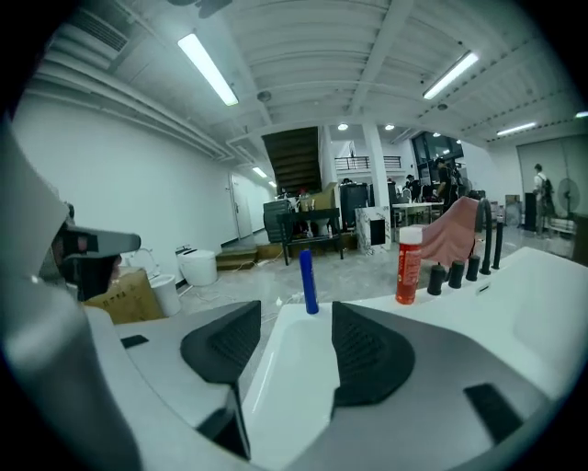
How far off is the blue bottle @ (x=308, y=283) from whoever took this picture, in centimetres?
about 33.3 centimetres

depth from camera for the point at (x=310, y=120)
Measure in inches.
about 93.4 inches

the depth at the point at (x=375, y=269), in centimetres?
about 171.3 centimetres

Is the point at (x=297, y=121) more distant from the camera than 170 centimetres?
yep

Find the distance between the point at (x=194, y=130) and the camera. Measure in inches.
about 68.4 inches

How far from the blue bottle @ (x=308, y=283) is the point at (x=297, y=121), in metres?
about 3.108 metres

